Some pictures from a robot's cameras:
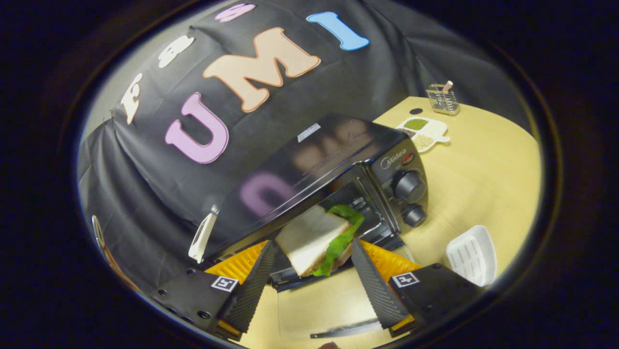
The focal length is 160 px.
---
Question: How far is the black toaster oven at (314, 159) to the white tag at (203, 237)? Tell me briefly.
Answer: Around 476 millimetres, point to point.

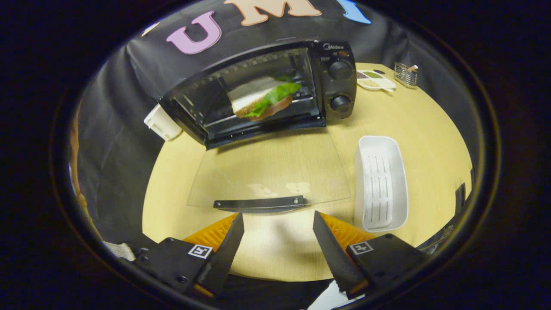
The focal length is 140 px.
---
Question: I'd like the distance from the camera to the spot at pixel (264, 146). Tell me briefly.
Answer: I'd estimate 290 millimetres.

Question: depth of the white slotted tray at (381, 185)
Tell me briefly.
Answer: It's about 179 millimetres away.

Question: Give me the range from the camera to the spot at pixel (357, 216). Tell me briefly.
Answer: The camera is 159 millimetres from the spot at pixel (357, 216).

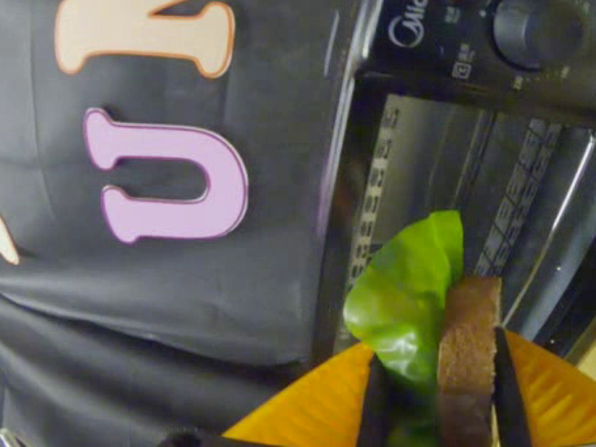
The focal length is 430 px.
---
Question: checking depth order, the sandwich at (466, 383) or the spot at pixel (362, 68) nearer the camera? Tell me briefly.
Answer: The sandwich at (466, 383) is in front.

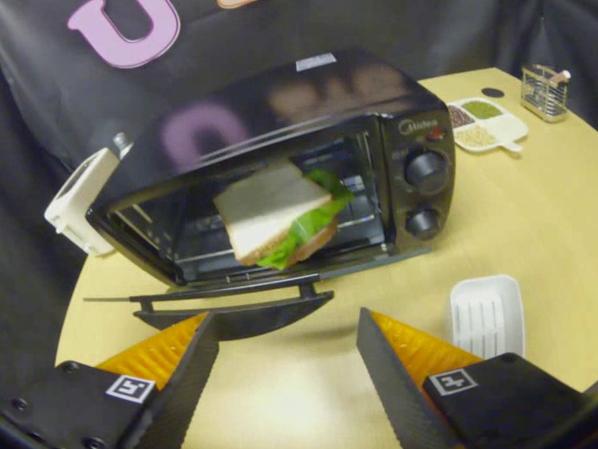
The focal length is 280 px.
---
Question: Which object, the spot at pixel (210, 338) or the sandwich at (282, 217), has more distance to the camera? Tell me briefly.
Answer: That would be the sandwich at (282, 217).

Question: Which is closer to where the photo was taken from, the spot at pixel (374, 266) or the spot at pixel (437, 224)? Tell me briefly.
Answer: It looks like the spot at pixel (437, 224) is nearer.

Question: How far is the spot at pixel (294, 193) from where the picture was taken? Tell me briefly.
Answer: Its depth is about 265 millimetres.

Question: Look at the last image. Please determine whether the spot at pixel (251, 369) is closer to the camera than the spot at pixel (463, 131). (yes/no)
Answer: Yes.

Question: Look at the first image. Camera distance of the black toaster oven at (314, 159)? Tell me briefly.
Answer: About 178 millimetres from the camera.

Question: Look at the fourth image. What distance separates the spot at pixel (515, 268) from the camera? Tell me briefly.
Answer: 246 millimetres.

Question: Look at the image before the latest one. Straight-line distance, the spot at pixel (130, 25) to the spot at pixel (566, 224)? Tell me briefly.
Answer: Around 663 millimetres, point to point.

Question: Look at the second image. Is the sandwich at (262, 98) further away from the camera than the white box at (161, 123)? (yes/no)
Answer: No.

